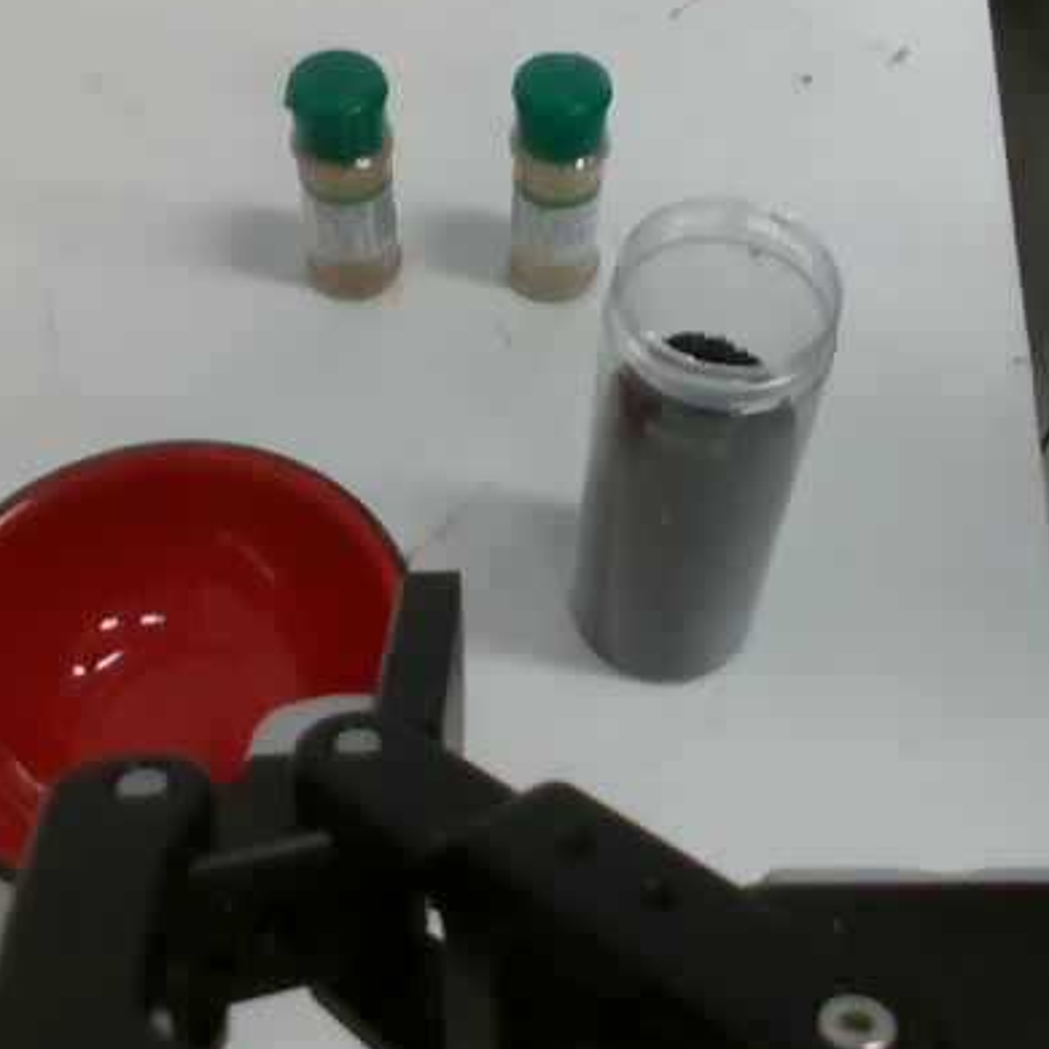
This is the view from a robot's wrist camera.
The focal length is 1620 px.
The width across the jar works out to 6 cm.
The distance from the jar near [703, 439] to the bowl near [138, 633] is 22 cm.
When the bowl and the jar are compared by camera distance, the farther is the bowl.
